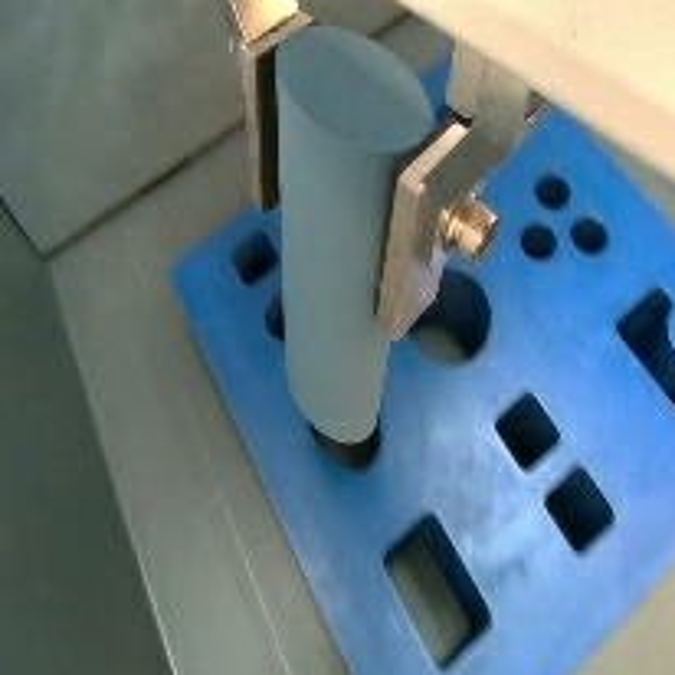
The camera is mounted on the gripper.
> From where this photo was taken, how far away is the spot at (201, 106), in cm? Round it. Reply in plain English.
From the viewpoint of this photo, the spot at (201, 106) is 36 cm away.
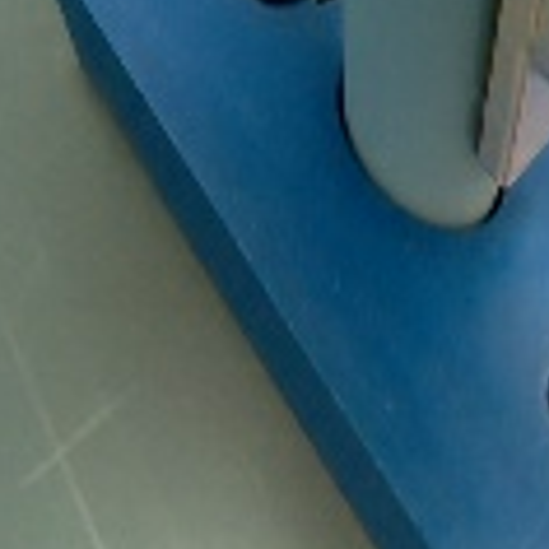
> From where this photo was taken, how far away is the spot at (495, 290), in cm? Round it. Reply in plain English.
From the viewpoint of this photo, the spot at (495, 290) is 14 cm away.
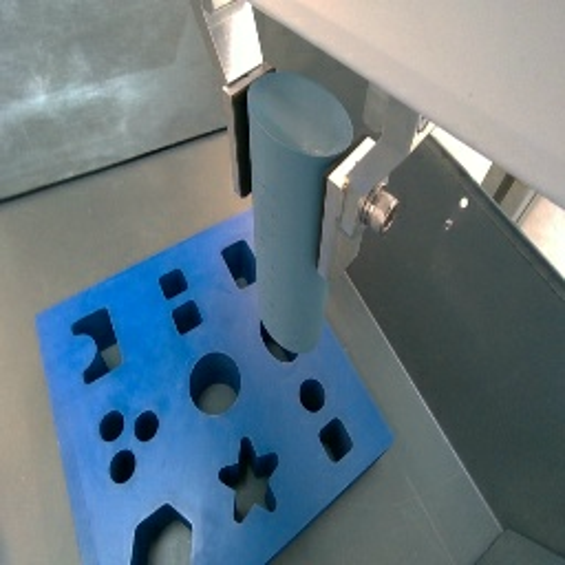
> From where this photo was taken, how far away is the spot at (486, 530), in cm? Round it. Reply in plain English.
From the viewpoint of this photo, the spot at (486, 530) is 30 cm away.
